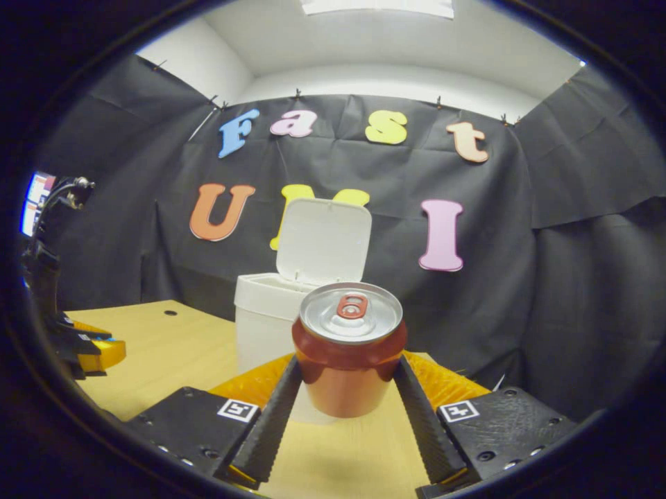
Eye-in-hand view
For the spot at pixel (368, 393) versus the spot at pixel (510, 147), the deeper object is the spot at pixel (510, 147).
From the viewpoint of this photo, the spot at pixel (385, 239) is seven hundred ninety-one millimetres away.
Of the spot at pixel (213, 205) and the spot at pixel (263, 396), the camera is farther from the spot at pixel (213, 205).
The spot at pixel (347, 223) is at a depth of four hundred sixty-six millimetres.
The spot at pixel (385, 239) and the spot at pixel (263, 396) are seven hundred fifty-seven millimetres apart.
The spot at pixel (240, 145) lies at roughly nine hundred sixty-three millimetres from the camera.
